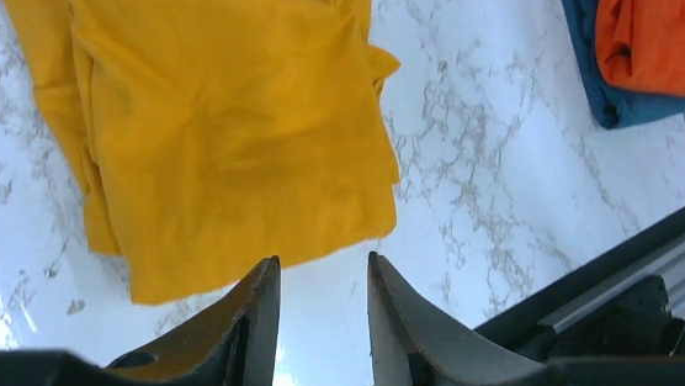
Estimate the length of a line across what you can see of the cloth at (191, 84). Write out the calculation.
Actual span ≈ 23.2 cm
Edges: (54, 135), (369, 19)
Span in the image = √((369 - 54)² + (135 - 19)²) = 336 px
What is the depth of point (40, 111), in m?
0.278
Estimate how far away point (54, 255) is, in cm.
28.6
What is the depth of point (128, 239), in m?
0.265
